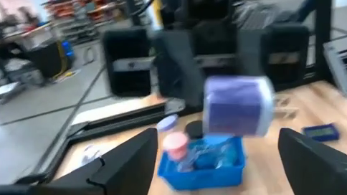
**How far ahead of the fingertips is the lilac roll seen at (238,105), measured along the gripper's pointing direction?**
1.4 cm ahead.

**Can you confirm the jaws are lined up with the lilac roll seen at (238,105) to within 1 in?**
Yes

